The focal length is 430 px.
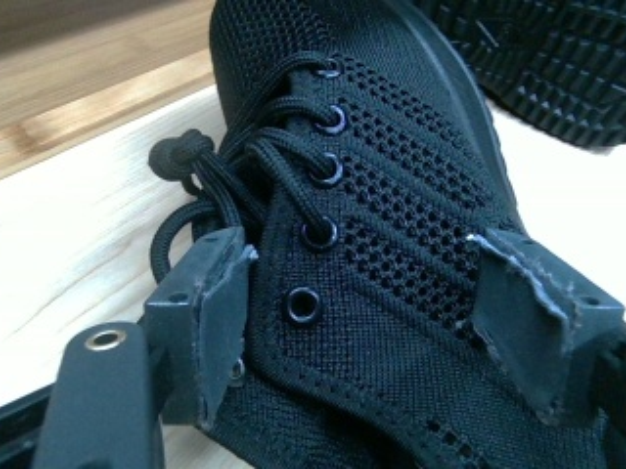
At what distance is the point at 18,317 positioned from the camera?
0.178 meters

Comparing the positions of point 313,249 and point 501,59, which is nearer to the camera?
point 313,249

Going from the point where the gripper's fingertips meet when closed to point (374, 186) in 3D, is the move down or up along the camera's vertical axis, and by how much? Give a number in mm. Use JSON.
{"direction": "up", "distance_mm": 21}

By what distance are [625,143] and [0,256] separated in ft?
1.208

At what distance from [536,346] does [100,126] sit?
235mm

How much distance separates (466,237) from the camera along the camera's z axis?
116mm

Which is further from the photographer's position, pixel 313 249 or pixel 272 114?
pixel 272 114

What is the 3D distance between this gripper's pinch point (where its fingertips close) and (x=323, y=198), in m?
0.020

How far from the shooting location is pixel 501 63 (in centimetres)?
28.0

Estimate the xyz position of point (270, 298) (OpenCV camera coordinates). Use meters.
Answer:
(-0.010, 0.015, 0.104)

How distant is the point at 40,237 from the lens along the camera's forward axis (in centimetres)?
19.9

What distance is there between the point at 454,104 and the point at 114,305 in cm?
16.1

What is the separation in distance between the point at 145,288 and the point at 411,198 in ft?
0.431

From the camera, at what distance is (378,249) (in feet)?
0.364

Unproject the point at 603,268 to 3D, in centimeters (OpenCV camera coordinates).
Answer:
(16.6, 1.9, 23.6)

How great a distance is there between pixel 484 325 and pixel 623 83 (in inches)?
9.77

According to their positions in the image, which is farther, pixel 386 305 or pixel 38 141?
pixel 38 141

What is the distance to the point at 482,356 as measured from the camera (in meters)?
0.104

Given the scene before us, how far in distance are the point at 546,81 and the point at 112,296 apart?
0.287m

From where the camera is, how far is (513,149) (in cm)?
28.0

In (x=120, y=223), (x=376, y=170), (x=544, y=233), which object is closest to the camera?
(x=376, y=170)

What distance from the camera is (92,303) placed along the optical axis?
0.185 m

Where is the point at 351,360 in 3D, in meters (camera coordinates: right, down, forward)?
(0.009, 0.030, 0.099)

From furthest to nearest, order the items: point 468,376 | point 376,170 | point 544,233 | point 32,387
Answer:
point 544,233 > point 32,387 > point 376,170 > point 468,376

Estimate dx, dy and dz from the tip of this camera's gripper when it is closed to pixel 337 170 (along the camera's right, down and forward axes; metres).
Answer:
(-0.006, -0.025, 0.003)

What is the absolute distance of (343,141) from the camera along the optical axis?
12.5 cm

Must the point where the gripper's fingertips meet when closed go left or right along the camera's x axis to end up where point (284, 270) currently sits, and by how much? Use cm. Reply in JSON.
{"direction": "left", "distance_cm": 1.9}
